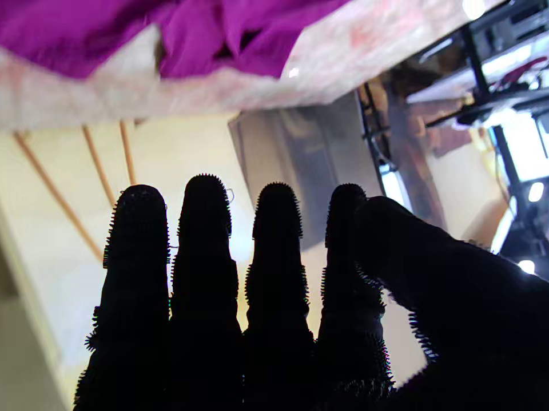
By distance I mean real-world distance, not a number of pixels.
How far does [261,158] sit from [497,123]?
2.465 feet

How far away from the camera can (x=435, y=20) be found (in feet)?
2.02

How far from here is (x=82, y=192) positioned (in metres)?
0.54

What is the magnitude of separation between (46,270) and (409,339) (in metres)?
1.11

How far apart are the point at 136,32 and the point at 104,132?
1.052 ft

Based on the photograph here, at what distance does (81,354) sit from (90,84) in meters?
0.39

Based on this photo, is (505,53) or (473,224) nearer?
(505,53)

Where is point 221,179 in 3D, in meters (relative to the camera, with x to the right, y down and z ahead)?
(-0.123, -0.060, 0.730)

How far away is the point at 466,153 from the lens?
216.4cm

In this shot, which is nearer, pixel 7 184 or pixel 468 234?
pixel 7 184

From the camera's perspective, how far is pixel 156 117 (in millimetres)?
653

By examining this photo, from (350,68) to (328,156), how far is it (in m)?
0.30

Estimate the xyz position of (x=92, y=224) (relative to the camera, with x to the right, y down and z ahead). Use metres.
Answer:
(-0.314, 0.033, 0.541)

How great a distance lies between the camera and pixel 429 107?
6.160 feet

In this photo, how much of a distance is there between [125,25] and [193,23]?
70 mm

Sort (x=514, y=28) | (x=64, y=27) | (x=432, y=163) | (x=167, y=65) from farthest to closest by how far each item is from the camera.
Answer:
(x=432, y=163), (x=514, y=28), (x=167, y=65), (x=64, y=27)

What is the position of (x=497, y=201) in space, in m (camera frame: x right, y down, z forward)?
(1.708, -0.033, 2.371)

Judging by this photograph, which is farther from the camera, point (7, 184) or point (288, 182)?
point (288, 182)

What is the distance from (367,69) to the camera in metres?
0.78

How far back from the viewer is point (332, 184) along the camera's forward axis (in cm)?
97.0

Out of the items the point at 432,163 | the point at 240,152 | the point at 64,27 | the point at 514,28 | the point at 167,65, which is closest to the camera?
the point at 64,27

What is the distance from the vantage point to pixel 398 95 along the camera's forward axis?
1654 mm

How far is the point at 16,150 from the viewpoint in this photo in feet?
1.61
